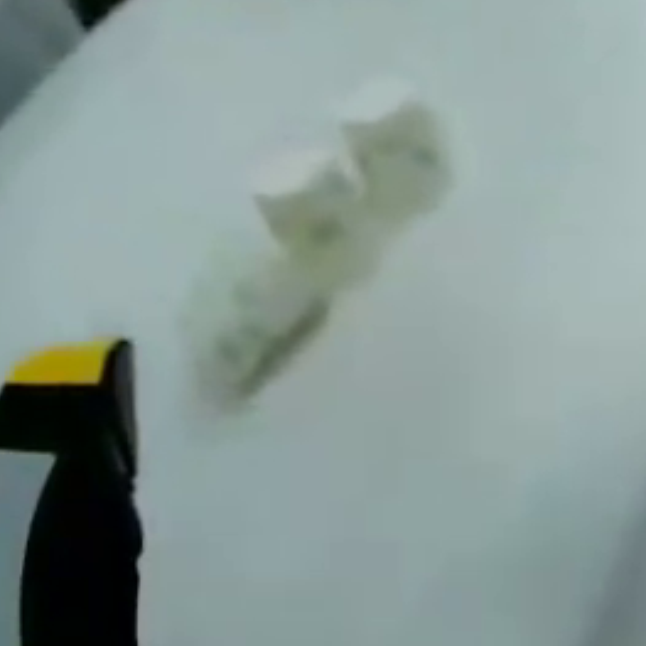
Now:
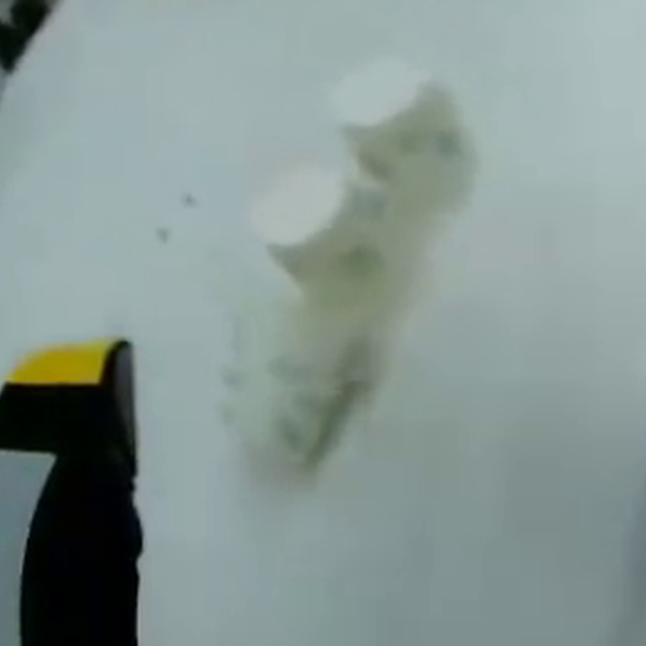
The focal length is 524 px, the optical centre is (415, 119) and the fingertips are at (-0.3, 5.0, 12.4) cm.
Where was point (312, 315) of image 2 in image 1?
[282, 267]
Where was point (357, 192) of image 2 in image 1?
[335, 173]
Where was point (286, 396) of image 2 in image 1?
[236, 319]
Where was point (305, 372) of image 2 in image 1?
[259, 301]
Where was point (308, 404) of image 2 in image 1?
[254, 331]
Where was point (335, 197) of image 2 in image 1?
[317, 171]
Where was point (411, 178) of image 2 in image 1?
[384, 175]
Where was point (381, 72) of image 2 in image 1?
[384, 86]
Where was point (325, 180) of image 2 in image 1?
[315, 156]
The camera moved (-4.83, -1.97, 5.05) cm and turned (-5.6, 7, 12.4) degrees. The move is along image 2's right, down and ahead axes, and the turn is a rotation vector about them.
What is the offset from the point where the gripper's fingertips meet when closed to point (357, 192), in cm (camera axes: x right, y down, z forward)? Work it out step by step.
Same point in image 1: (335, 173)
Lens distortion: small
With the camera's turn undone = (335, 173) rotated by (5.6, -7, -12.4) degrees = (277, 146)
Disparity in x = 277 − 357 = -80 px
Pixels from centre = 277 − 415 = -138 px
Depth = (focal length × move right − pixels from centre × move ahead) ÷ disparity = (524 × (-4.83) − (-138) × 5.05) ÷ (-80) = (-2530.92 − (-696.9)) ÷ (-80) = -1834.02 ÷ (-80) = 22.9 cm
Right of the camera = (x − centre x) × depth ÷ focal length = (357 − 415) × 22.9 ÷ 524 = -2.5 cm
Down from the camera = (y − centre y) × depth ÷ focal length = (192 − 119) × 22.9 ÷ 524 = 3.2 cm
Offset = (right, down, depth) − fingertips = (-2.5, 3.2, 22.9) − (-0.3, 5.0, 12.4) = (-2.2, -1.8, 10.5) cm
Is that point where the fingertips would close? no
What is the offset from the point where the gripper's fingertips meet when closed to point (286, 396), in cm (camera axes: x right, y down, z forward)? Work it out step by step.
Same point in image 1: (236, 319)
Lens distortion: too large to triangulate
Depth by eye ≈ 20.6 cm
Right of the camera ≈ -5.8 cm
Down from the camera ≈ 12.4 cm
Offset = (right, down, depth) − fingertips = (-5.8, 12.4, 20.6) − (-0.3, 5.0, 12.4) = (-5.5, 7.4, 8.2) cm
Is that point where the fingertips would close? no
